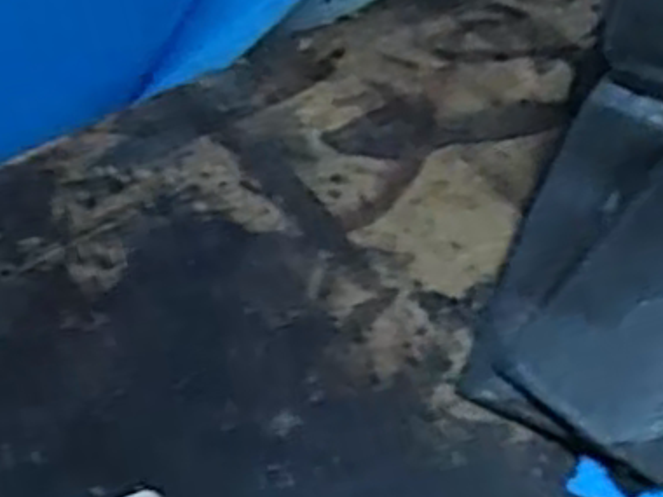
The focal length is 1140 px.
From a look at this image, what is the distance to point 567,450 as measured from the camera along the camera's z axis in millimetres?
491

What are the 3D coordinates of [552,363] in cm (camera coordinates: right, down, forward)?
(9.6, 5.0, 50.6)

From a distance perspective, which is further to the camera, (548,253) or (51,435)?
(548,253)

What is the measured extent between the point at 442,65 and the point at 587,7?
0.107m

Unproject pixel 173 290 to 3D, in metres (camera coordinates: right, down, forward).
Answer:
(-0.071, 0.019, 0.513)

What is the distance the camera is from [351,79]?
0.621 m

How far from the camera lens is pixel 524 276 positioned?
541 millimetres

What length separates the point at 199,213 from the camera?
1.796ft

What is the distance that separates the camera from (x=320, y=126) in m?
0.595

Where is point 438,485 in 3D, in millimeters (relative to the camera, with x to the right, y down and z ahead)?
(44, 98, 473)

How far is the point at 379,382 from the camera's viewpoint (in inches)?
19.74

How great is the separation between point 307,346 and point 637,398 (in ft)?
0.462

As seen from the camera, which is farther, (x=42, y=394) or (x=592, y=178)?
(x=592, y=178)

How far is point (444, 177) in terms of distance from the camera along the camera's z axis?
58.4 cm

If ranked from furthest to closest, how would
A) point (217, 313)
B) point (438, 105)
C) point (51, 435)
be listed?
point (438, 105), point (217, 313), point (51, 435)

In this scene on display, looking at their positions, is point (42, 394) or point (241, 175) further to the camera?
point (241, 175)

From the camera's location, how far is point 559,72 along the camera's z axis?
0.646 meters

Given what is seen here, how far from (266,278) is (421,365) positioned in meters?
0.081

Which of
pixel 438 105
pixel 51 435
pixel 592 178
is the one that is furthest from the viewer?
pixel 438 105

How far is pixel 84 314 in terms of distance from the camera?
49.9 centimetres

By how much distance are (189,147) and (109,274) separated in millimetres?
89

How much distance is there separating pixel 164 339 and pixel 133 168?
103 mm

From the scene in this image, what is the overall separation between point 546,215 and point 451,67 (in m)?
0.122
